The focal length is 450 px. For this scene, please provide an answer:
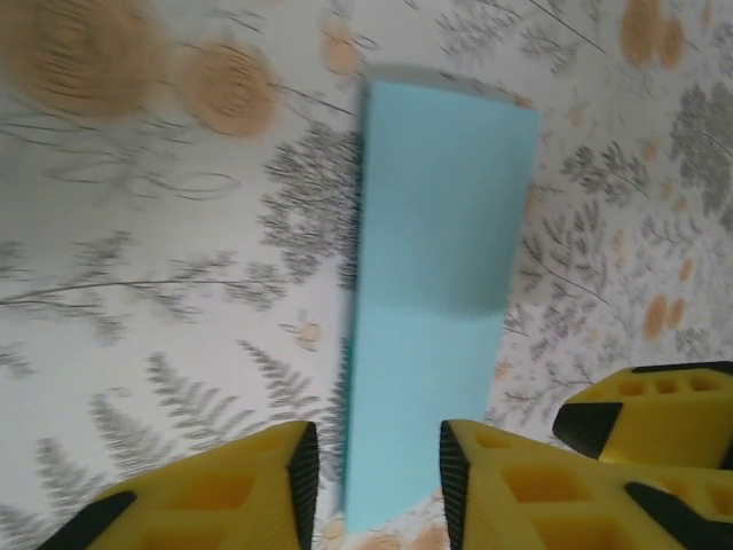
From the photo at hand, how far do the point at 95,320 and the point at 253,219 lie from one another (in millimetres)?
57

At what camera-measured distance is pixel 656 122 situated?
29.6 cm

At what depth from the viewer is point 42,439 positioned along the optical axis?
0.130 meters

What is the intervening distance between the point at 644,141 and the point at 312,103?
0.801 ft

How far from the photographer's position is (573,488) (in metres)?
0.066

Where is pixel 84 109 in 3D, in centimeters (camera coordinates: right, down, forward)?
(-7.7, -4.5, 11.9)

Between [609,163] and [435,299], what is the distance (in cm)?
15.6

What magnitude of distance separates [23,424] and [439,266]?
16.1 cm

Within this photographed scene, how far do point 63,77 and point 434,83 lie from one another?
13.0 centimetres

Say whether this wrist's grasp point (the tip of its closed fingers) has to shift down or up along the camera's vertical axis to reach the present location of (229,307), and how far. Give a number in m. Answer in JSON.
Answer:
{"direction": "up", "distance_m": 0.023}

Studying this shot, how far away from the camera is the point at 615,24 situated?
9.71 inches

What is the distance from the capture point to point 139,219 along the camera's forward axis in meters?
0.133

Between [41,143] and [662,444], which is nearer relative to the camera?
[41,143]

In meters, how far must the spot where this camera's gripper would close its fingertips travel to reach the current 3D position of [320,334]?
0.088

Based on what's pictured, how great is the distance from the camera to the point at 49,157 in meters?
0.117

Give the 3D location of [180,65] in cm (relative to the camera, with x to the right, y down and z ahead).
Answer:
(-5.6, -6.2, 13.0)

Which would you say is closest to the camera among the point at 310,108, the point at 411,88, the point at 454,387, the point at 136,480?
the point at 136,480

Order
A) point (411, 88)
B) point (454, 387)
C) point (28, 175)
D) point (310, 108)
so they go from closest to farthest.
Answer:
point (28, 175)
point (310, 108)
point (411, 88)
point (454, 387)

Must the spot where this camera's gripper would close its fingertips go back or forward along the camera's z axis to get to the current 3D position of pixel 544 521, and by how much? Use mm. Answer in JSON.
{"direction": "back", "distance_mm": 36}

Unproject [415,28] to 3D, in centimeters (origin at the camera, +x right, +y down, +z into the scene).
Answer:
(1.7, -9.7, 17.3)

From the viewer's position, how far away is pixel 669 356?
399mm

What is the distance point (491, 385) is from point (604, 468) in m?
0.190

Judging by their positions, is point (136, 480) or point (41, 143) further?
point (41, 143)

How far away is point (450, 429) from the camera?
8.3cm

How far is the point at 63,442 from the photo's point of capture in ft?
0.438

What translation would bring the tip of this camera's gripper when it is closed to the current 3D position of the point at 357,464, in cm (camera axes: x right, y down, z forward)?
(-0.8, 5.3, 11.1)

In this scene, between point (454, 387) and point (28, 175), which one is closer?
point (28, 175)
